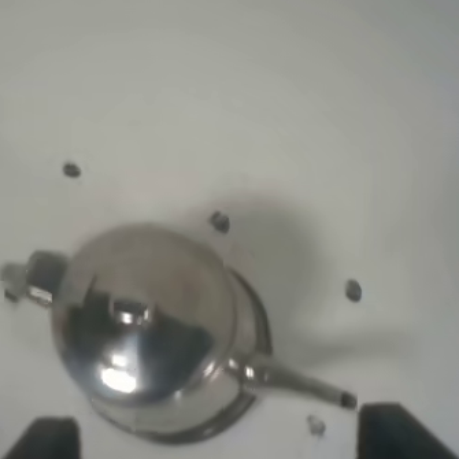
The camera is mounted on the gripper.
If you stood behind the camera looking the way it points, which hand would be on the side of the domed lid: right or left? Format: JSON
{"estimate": "left"}
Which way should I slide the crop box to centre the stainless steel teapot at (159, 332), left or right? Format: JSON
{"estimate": "left"}
